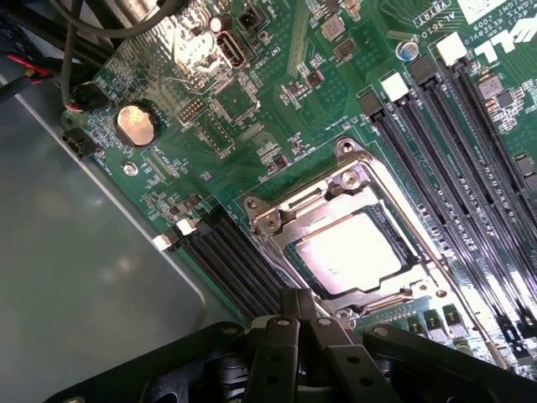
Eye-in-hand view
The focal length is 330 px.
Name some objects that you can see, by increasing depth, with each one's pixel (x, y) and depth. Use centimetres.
- black RAM slot: [464, 88], 12.3 cm
- black RAM slot: [433, 96], 12.6 cm
- black RAM slot: [383, 124], 13.6 cm
- black RAM slot: [449, 181], 14.1 cm
- green motherboard: [223, 103], 15.1 cm
- black RAM slot: [219, 247], 18.6 cm

